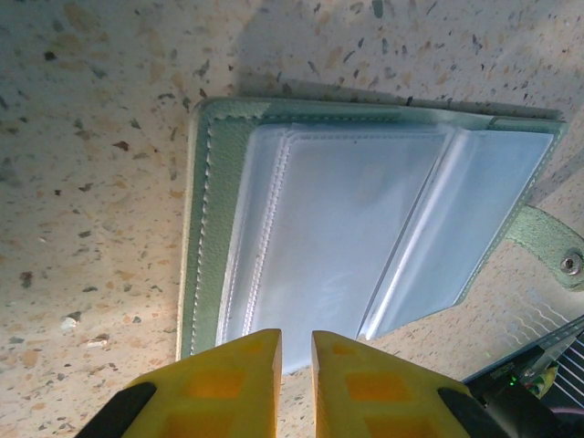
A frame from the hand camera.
Is the separation between the spot at pixel x=288, y=402 and the camera under 10 inches? (Y/N) Answer: Y
Is the separation between the spot at pixel x=48, y=245 and the camera under 6 inches? (Y/N) Answer: Y
Is the separation between the spot at pixel x=484, y=92 and the camera under 3 inches? (Y/N) Answer: N
